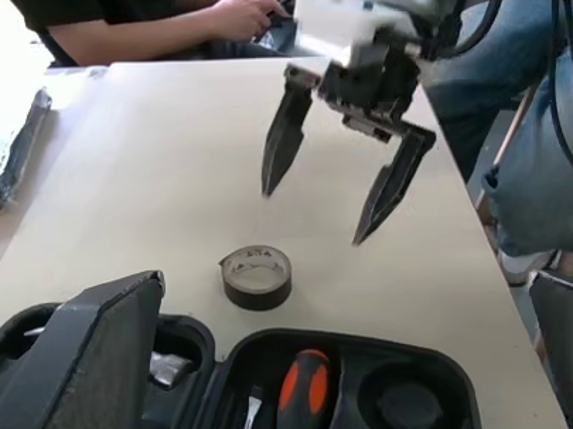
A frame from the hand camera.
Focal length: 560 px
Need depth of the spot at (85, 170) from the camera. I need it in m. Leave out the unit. 0.503
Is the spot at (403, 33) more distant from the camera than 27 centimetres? Yep.
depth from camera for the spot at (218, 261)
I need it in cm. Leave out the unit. 39.2
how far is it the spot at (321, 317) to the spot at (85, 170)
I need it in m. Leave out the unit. 0.269
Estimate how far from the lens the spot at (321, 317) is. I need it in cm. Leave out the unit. 35.6
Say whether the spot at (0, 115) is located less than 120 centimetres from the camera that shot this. Yep.
